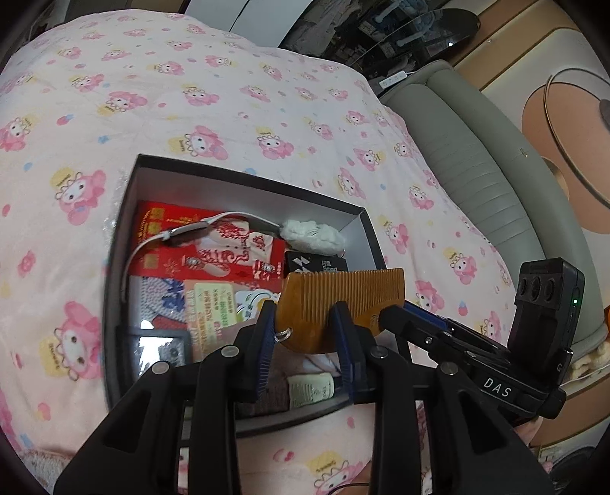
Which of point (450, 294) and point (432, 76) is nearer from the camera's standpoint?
point (450, 294)

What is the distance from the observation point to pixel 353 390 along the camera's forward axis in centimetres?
6.6

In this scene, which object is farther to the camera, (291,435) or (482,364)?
(291,435)

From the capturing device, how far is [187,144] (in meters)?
0.312

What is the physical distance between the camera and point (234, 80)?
472 millimetres

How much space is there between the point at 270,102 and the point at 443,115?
84.8 centimetres

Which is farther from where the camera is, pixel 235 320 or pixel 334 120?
pixel 334 120

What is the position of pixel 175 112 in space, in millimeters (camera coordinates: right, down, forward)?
(-229, -247, 323)

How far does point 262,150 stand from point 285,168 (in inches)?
2.17

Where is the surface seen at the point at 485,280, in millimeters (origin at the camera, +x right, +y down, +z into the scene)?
(450, 78, 445)

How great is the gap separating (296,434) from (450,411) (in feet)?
0.766

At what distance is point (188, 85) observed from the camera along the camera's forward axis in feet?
1.216

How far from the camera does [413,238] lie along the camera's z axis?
1.650ft

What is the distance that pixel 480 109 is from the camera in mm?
688

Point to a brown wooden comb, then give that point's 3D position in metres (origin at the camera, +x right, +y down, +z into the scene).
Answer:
(334, 297), at (0.017, 0.027, 0.126)

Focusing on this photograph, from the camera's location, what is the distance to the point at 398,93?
0.998 metres

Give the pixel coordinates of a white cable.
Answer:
(191, 229)

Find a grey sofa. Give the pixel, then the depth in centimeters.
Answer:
[477, 172], 68.4 centimeters

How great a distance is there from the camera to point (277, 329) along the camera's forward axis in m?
0.116

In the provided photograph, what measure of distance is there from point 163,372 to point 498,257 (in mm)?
773

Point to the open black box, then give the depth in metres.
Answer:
(244, 178), 0.229 metres
